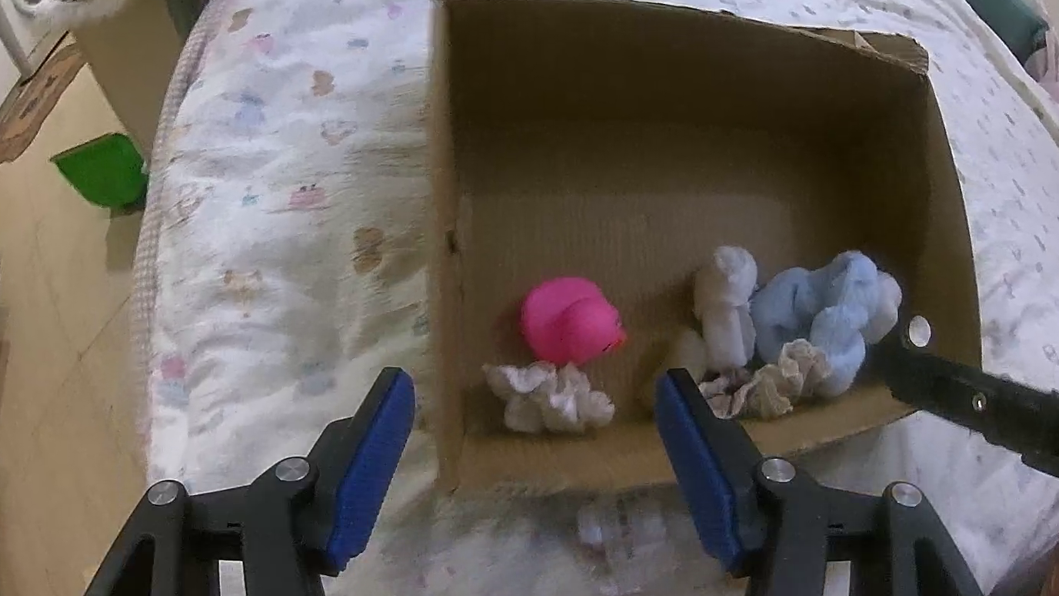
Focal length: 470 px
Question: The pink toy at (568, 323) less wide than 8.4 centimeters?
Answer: Yes.

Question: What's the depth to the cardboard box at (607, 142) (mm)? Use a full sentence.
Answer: The range from the camera to the cardboard box at (607, 142) is 269 millimeters.

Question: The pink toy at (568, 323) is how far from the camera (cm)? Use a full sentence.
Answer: From where the picture was taken, the pink toy at (568, 323) is about 21.3 centimeters away.

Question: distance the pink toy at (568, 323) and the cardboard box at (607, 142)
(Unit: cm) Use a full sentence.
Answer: The pink toy at (568, 323) and the cardboard box at (607, 142) are 11.4 centimeters apart.

